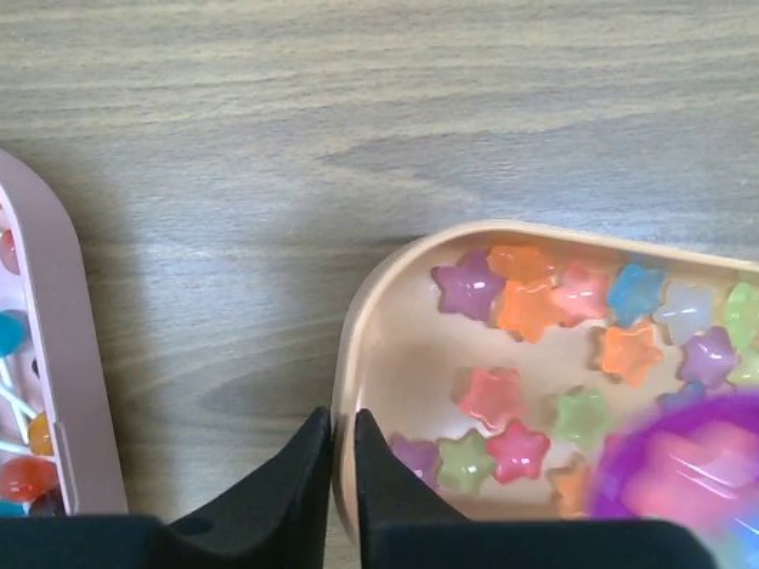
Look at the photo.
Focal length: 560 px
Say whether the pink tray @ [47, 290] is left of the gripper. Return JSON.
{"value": true}

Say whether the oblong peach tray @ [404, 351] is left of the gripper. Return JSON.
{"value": false}

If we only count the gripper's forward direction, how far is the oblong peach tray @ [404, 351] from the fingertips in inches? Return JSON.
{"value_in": 1.3}

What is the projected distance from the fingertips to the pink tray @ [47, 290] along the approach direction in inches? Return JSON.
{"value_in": 0.9}

